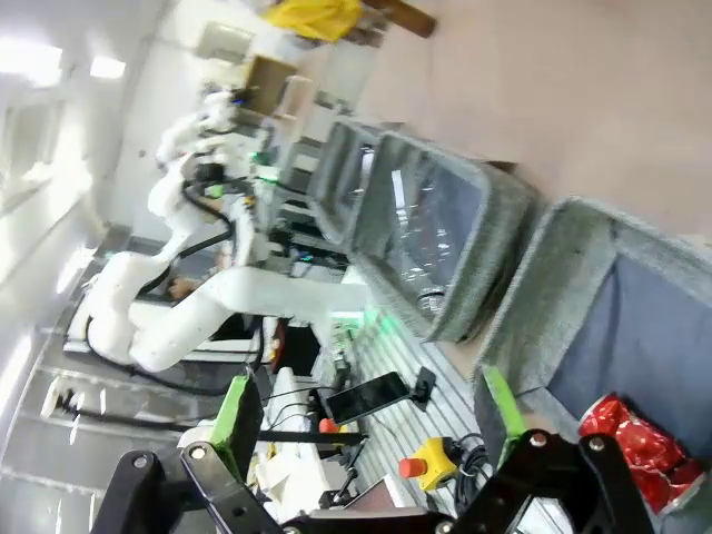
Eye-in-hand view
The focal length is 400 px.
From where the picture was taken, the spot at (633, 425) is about 25.7cm away.
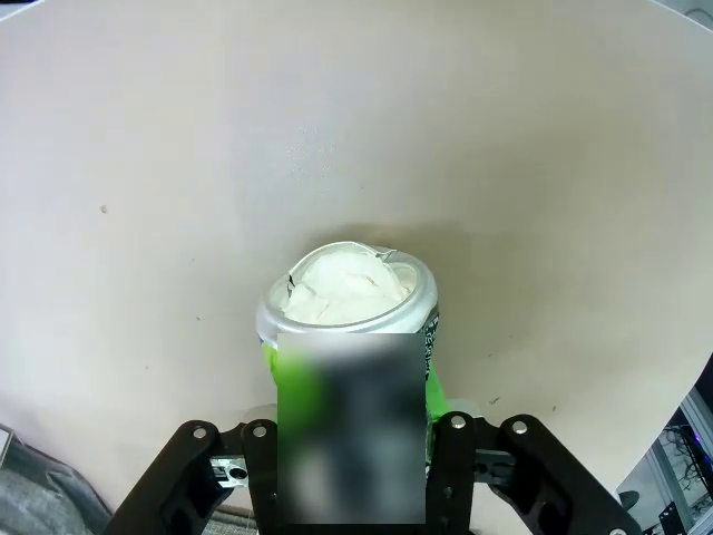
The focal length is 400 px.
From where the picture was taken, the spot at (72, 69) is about 11.6cm away.
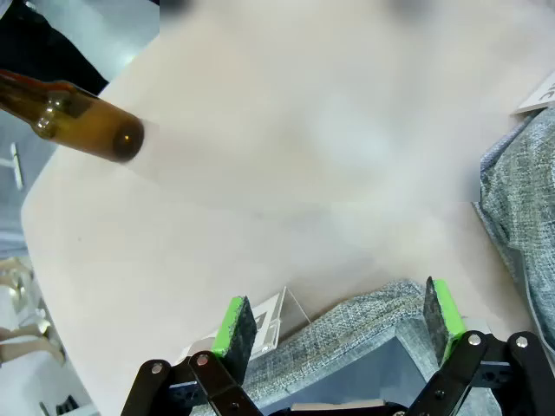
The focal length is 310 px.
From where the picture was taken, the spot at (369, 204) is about 23.6cm away.
